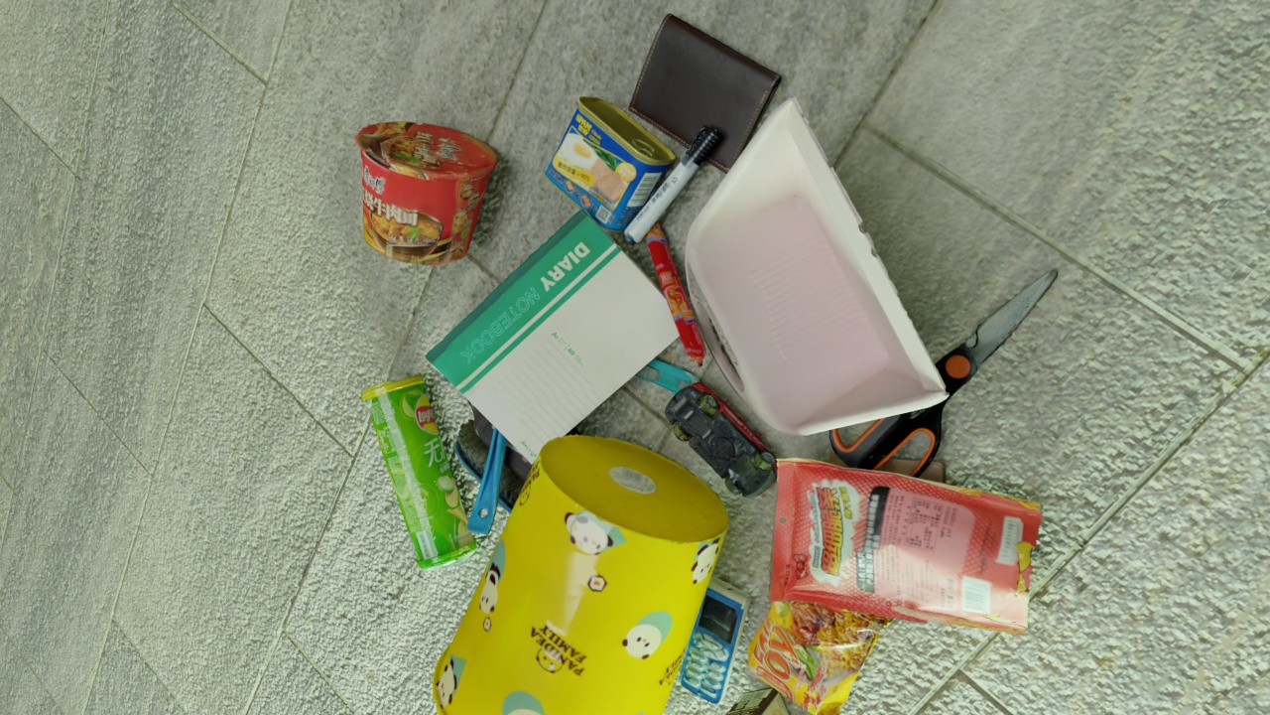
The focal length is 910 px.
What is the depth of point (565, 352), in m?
0.854
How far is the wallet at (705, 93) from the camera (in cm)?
80.4
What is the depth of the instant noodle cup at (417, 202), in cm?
92.9
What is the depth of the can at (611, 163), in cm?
84.6
